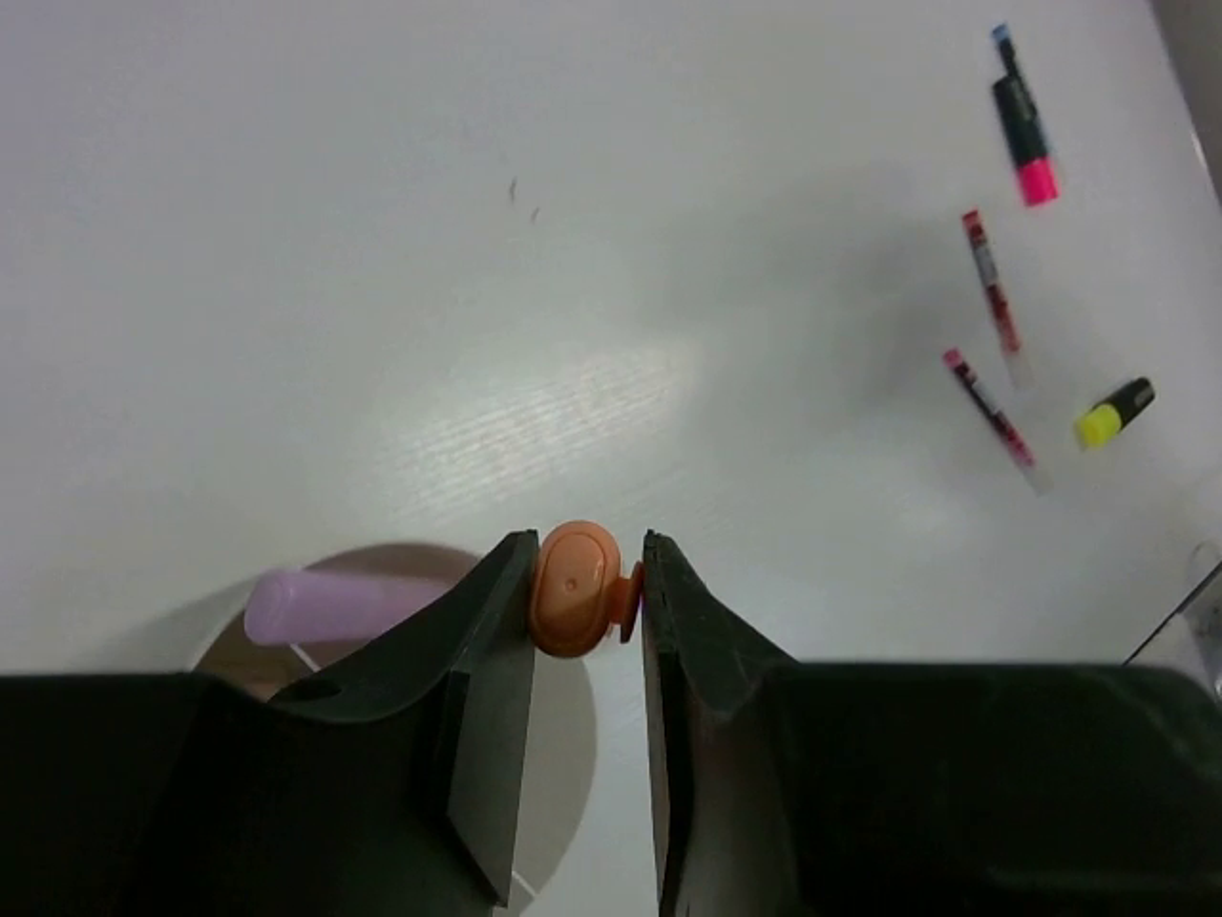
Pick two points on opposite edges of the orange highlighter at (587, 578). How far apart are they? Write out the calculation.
Physical size ≈ 2.5 cm
Opposite edges: (574, 658), (596, 524)
Size in pixels = √((596 − 574)² + (658 − 524)²) = 136 px
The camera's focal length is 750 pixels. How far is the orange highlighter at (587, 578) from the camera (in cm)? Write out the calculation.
Distance from the camera = focal length × physical size ÷ size in pixels = 750 × 2.5 ÷ 136 = 13.8 cm
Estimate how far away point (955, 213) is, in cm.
56.5
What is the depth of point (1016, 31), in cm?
63.0
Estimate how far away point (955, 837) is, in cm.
2.9
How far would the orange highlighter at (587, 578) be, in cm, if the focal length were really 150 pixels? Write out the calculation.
Distance from the camera = focal length × physical size ÷ size in pixels = 150 × 2.5 ÷ 136 = 2.8 cm
